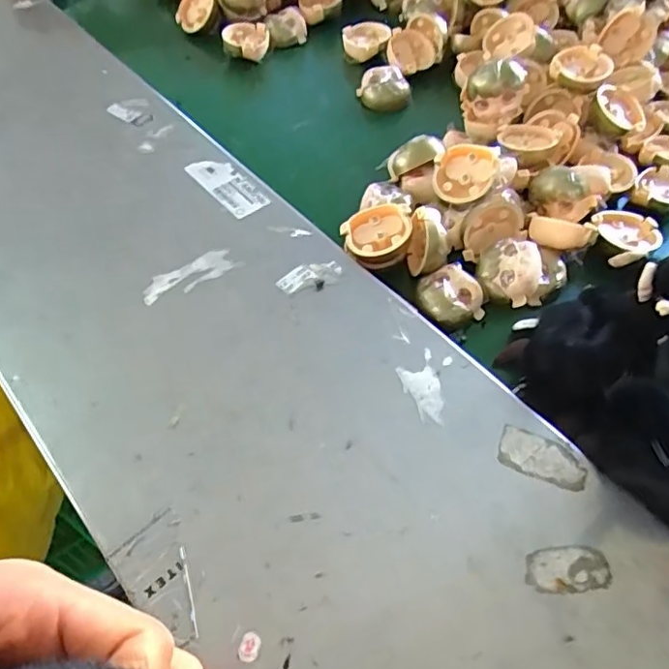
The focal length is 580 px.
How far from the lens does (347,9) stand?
26.73 inches

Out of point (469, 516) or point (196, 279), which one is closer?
point (469, 516)

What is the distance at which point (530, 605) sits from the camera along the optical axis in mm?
286

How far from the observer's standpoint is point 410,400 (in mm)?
355

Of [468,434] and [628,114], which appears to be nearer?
[468,434]

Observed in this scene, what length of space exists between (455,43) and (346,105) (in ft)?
0.443

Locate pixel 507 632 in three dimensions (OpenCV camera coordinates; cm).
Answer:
(8.4, 14.4, 27.7)

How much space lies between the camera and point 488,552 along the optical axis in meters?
0.301

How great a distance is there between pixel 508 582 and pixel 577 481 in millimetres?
72

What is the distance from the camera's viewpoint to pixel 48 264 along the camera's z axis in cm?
41.1

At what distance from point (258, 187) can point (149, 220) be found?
90mm

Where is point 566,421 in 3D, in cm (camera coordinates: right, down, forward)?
(14.4, 5.4, 36.1)

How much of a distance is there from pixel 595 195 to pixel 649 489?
0.241m

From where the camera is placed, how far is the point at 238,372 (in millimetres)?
364

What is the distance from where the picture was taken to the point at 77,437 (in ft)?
1.093

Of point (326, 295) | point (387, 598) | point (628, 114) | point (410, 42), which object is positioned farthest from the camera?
point (410, 42)

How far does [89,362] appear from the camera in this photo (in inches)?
14.36

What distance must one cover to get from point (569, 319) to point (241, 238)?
0.236 m

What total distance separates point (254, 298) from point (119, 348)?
94 millimetres

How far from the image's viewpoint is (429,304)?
419 mm

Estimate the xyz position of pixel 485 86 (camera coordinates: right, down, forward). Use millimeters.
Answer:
(129, -213, 507)

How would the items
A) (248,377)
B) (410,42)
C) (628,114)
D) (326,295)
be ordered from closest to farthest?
(248,377)
(326,295)
(628,114)
(410,42)
